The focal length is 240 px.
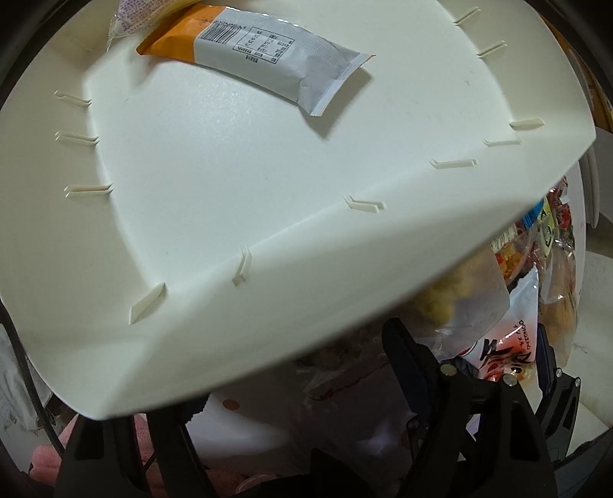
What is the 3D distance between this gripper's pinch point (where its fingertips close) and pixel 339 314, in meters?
0.09

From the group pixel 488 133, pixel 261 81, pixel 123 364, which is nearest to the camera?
pixel 123 364

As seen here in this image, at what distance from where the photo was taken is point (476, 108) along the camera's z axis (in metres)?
0.11

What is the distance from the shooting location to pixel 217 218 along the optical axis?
0.11m

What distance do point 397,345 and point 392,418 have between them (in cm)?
13.7

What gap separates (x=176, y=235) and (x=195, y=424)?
158mm

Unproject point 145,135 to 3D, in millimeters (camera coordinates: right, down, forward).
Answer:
(-90, -70, 96)

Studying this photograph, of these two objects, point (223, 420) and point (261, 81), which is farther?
point (223, 420)

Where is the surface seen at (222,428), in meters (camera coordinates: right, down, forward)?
(-0.069, 0.140, 0.151)

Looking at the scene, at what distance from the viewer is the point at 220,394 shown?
0.14 m

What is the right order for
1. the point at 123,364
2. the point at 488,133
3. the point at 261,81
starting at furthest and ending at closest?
the point at 488,133
the point at 261,81
the point at 123,364

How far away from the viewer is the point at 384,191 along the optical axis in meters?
0.11

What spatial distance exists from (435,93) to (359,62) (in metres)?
0.06

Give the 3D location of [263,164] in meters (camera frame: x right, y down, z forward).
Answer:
(-0.021, -0.048, 0.109)

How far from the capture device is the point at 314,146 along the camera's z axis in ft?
0.36

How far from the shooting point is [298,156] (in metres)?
0.11

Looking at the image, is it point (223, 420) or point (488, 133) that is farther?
point (223, 420)

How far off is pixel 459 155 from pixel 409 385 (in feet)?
0.45

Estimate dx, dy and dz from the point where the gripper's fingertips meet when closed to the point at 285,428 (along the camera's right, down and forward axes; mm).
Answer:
(-16, 102, 26)

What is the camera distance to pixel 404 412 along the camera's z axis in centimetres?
16.9

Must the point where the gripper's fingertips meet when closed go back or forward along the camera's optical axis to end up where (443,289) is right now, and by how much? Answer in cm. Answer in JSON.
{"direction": "back", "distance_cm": 3.1}

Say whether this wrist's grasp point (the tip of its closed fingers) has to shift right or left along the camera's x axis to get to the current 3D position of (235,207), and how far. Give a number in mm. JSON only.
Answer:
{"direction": "left", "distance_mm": 35}

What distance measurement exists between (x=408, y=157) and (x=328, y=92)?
0.06 m

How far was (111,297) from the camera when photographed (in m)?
0.08

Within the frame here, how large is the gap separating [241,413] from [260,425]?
2.0cm

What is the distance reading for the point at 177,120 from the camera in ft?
0.32

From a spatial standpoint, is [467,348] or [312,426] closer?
[467,348]
